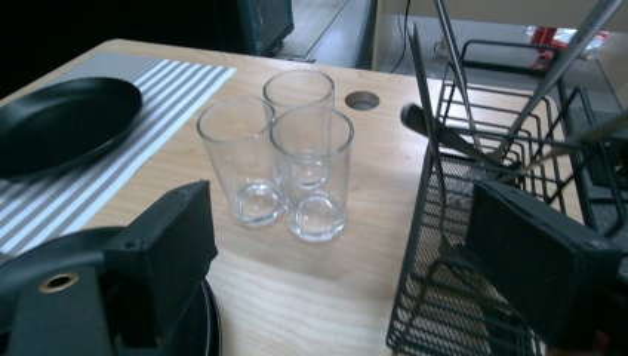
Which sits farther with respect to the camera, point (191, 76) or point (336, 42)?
point (336, 42)

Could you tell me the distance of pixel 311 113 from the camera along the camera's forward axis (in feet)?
0.869

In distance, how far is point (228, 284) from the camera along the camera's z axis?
27.7 cm

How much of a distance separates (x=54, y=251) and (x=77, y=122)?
24.7 centimetres

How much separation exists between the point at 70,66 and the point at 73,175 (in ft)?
1.059

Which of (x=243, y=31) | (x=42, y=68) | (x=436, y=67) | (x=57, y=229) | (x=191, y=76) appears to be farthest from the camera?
(x=436, y=67)

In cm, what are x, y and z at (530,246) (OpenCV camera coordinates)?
(4.9, 1.5, 7.2)

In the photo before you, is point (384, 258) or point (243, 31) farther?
point (243, 31)

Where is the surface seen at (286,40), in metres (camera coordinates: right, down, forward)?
(-0.168, -0.906, 2.107)

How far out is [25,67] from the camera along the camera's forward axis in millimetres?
1075

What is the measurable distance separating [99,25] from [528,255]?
5.398 ft

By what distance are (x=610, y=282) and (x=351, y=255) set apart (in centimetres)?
23.5

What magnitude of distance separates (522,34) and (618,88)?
67.3 cm

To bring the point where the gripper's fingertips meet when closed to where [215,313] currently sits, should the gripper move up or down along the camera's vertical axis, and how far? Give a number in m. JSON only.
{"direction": "down", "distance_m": 0.089}

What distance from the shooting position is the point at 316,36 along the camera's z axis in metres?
2.137

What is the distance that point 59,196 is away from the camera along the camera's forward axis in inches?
14.10

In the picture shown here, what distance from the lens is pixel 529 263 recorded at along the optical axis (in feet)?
0.238

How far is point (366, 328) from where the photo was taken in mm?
247

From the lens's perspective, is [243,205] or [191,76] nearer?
[243,205]

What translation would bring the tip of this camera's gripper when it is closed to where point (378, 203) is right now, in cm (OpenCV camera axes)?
(5.8, 1.7, 21.6)

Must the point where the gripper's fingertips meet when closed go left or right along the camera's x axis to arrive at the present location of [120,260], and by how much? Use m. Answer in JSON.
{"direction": "left", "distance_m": 0.045}

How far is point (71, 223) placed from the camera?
331 millimetres

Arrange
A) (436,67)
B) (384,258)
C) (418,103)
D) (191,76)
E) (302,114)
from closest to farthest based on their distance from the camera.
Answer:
(302,114)
(384,258)
(418,103)
(191,76)
(436,67)

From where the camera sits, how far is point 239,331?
0.820 feet

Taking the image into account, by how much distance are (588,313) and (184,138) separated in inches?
16.72

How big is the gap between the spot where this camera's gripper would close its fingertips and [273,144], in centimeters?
12.8

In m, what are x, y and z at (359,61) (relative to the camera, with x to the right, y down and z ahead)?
(0.257, -0.641, 1.755)
